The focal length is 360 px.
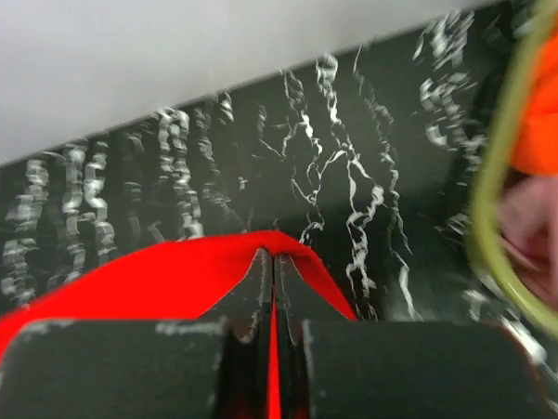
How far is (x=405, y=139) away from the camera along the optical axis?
399mm

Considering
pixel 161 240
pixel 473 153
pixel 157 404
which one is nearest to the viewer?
pixel 157 404

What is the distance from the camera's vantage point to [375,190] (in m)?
0.398

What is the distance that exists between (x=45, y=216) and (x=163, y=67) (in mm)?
291

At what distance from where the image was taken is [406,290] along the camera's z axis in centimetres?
37.0

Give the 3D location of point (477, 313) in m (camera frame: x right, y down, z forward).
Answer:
(0.192, 0.100, 0.349)

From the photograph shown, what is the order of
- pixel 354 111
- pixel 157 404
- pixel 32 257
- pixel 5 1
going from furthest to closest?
pixel 32 257 > pixel 354 111 > pixel 5 1 > pixel 157 404

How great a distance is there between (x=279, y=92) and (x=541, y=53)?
0.935ft

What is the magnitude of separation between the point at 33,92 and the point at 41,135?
0.109 meters

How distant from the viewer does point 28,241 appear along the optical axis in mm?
524

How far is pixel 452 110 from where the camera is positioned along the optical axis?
39.1cm

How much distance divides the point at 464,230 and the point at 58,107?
0.496m

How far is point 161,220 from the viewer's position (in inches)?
18.39

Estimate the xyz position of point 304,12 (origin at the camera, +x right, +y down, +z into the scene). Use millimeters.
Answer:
(27, -203, 373)

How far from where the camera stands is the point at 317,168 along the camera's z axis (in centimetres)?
42.2

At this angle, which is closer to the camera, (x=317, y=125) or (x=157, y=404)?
(x=157, y=404)

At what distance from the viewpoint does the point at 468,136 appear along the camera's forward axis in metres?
0.381

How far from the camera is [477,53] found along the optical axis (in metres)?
0.394

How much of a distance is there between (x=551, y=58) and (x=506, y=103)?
1.53 inches

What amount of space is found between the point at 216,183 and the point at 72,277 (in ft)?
0.788

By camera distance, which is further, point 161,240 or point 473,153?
point 161,240

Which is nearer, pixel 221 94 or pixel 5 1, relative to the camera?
pixel 5 1

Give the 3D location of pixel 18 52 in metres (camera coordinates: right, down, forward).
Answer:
(-0.258, -0.155, 0.356)
